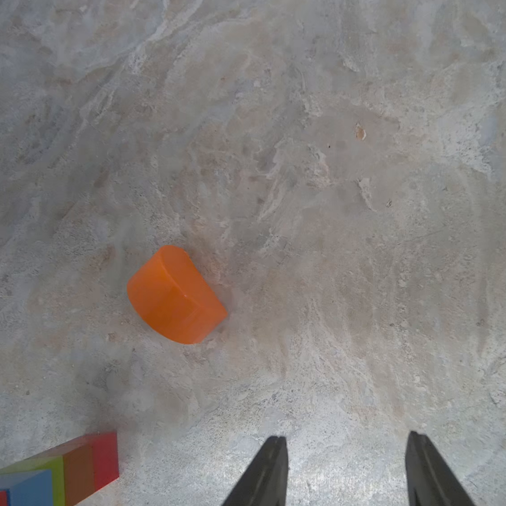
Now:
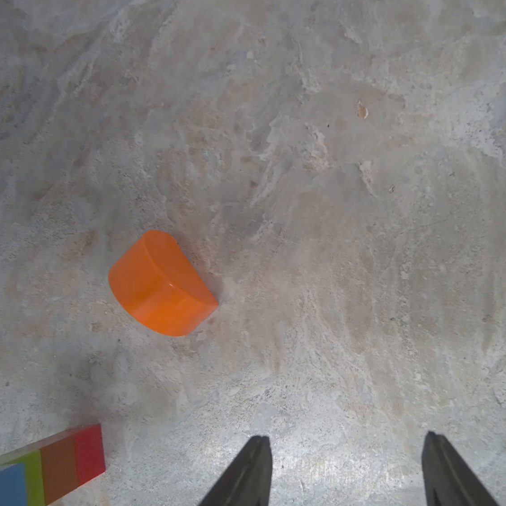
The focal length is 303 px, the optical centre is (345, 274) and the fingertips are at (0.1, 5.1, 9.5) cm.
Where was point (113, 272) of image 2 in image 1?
[130, 284]
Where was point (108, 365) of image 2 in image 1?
[123, 373]
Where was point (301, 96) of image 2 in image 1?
[304, 120]
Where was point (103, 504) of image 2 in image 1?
out of view
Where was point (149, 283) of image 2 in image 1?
[165, 294]
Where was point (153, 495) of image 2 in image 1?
[164, 499]
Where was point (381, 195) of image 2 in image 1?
[379, 209]
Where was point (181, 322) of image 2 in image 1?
[193, 331]
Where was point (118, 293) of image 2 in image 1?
[135, 304]
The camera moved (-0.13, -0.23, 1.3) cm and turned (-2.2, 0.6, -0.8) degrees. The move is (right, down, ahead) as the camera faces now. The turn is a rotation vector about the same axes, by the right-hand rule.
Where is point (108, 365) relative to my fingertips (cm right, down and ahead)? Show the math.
In image 1: (123, 373)
Lens distortion: small
Without the rotation = (123, 373) rotated by (2.2, -0.6, 0.8) degrees = (119, 358)
Disparity in x = 119 - 108 = 11 px
Pixels from centre = 119 - 345 = -226 px
Depth = (focal length * move right - pixels from centre * move ahead) / disparity = (303 * (-0.13) - (-226) * 1.3) / 11 = (-39.39 - (-293.8)) / 11 = 254.41 / 11 = 23.1 cm
Right of the camera ≈ -18.1 cm
Down from the camera ≈ 6.4 cm
From the fingertips = (right, down, depth) - fingertips = (-18.1, 6.4, 23.1) - (0.1, 5.1, 9.5) = (-18.2, 1.3, 13.6) cm
Would the fingertips close on that exact spot? no
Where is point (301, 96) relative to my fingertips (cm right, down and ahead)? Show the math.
In image 1: (304, 120)
Lens distortion: small
Without the rotation = (304, 120) rotated by (2.2, -0.6, 0.8) degrees = (302, 104)
Disparity in y = 104 - 96 = 8 px, too small to triangulate
Depth ≈ 21.1 cm
Right of the camera ≈ -3.1 cm
Down from the camera ≈ -11.6 cm
From the fingertips = (right, down, depth) - fingertips = (-3.1, -11.6, 21.1) - (0.1, 5.1, 9.5) = (-3.2, -16.7, 11.6) cm
Would the fingertips close on that exact spot? no
